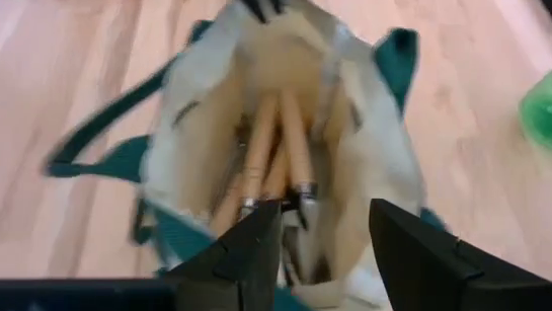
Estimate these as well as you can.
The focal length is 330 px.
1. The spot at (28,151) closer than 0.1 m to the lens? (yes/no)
No.
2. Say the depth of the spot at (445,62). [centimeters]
37.5
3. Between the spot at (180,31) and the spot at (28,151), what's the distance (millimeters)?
202
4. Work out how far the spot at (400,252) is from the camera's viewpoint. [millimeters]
80
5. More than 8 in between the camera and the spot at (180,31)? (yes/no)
Yes.
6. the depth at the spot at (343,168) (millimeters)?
234
